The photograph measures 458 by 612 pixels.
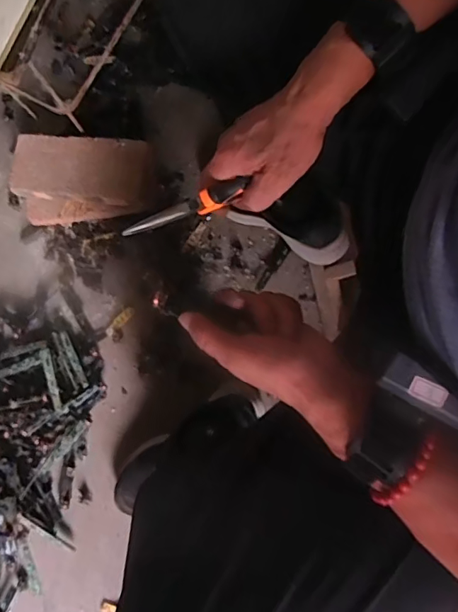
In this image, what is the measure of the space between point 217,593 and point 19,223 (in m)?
0.682

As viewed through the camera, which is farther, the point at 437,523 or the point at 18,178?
the point at 18,178

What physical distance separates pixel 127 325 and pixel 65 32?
54.8 centimetres

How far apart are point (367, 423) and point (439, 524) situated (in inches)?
2.77

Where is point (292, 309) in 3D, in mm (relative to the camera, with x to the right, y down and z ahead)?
(48, -3, 400)

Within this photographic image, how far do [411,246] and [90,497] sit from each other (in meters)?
0.647

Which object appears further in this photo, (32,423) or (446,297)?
(32,423)

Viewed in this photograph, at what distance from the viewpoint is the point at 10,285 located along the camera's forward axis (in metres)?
0.804

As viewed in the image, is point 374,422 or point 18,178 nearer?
point 374,422

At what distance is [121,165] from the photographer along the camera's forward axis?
0.736 metres

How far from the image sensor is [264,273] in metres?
0.816

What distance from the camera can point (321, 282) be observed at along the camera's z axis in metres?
0.791

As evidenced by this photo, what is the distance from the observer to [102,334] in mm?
812

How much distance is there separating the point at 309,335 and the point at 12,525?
61.0cm

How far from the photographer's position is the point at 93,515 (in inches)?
31.55

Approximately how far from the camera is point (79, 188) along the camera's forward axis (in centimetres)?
73.2

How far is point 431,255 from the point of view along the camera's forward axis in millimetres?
351

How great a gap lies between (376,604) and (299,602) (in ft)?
0.170

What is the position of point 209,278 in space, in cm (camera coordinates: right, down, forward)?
(-3.5, -5.7, 81.8)

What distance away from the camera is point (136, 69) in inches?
31.84

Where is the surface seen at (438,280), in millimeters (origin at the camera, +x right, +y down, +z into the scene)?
(140, -23, 347)
